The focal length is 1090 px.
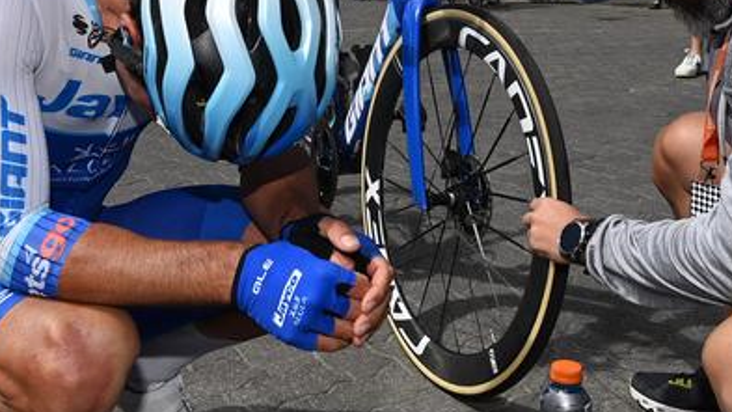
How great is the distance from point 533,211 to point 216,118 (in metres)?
0.96

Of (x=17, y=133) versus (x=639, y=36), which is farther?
(x=639, y=36)

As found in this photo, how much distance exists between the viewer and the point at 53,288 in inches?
82.8

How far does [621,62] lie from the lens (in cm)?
968

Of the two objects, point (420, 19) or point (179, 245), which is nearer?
point (179, 245)

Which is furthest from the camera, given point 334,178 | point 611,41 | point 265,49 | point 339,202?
point 611,41

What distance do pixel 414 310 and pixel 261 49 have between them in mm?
2017

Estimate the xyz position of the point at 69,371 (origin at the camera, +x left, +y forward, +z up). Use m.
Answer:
(0.57, 2.12, -0.32)

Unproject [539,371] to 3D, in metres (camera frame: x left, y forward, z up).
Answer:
(-0.54, 3.39, -0.51)

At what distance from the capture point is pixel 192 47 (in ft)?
6.28

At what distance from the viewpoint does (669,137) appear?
3102 millimetres

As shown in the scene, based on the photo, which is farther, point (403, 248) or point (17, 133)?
point (403, 248)

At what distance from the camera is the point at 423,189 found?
3.41 meters

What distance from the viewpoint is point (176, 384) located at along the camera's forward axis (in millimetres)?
2756

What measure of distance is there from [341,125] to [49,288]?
6.27 ft

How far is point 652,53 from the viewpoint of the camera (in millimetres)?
10251

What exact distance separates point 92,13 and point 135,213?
1.93 feet

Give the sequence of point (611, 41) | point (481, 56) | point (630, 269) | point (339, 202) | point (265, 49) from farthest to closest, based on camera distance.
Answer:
point (611, 41), point (339, 202), point (481, 56), point (630, 269), point (265, 49)

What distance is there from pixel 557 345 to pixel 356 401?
728mm

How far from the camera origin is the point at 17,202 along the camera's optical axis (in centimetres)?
207

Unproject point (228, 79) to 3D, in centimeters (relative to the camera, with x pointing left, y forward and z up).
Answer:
(24, 192, 22)

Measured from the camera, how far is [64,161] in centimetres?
241

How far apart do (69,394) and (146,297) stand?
0.81ft
